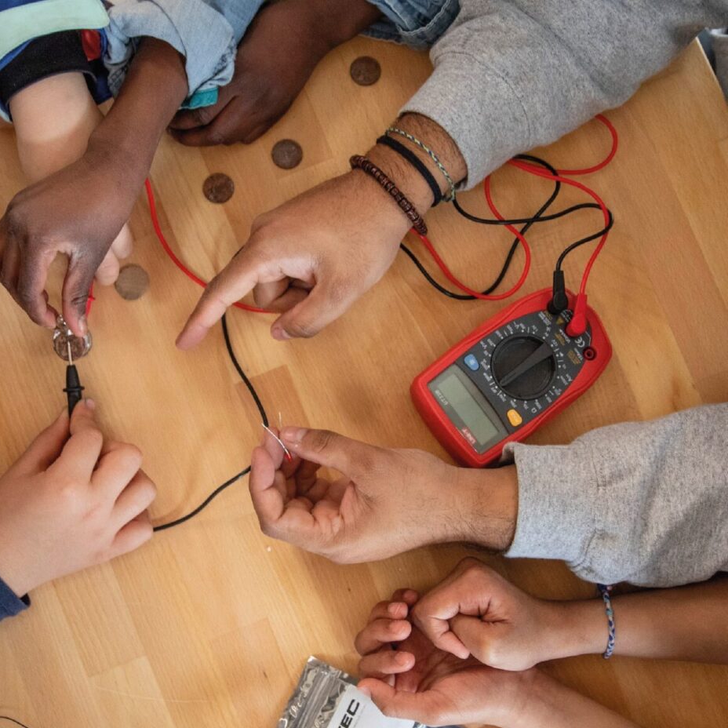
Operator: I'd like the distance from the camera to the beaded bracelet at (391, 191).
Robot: About 79.8 cm
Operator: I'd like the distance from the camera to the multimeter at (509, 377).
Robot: About 80.0 cm
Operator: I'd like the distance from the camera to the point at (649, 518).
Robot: About 76.4 cm
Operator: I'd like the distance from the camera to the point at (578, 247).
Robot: About 83.0 cm
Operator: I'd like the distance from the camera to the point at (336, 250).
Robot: About 78.9 cm
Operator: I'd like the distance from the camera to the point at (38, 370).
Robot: About 82.3 cm
